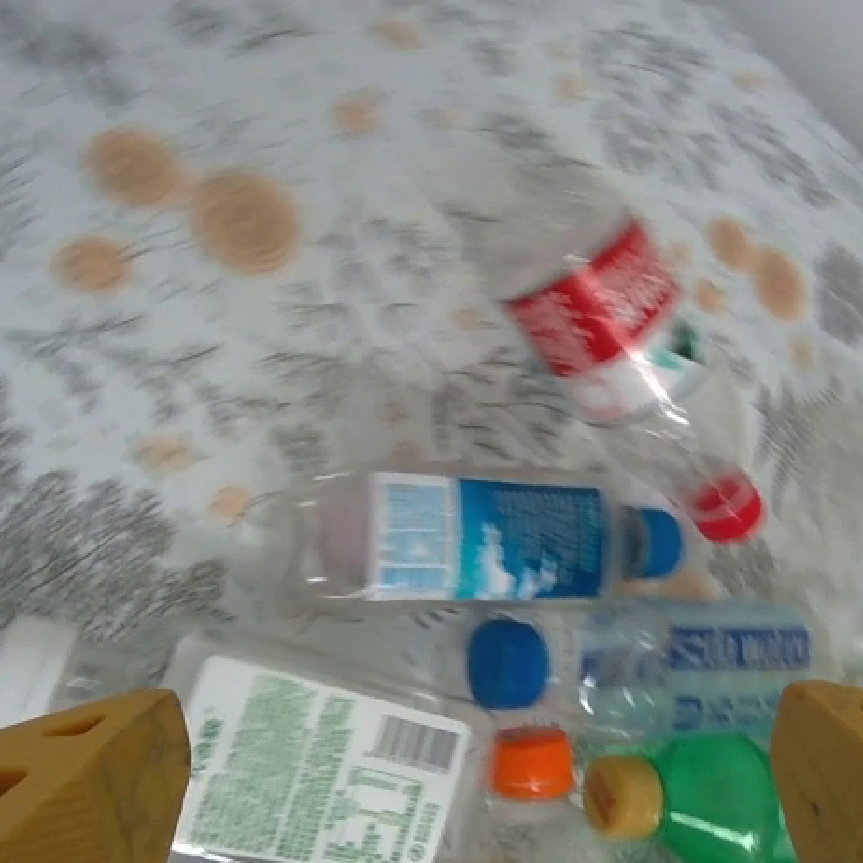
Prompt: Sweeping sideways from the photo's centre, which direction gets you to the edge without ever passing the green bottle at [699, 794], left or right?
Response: left

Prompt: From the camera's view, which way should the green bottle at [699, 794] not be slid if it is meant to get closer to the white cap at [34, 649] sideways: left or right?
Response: right

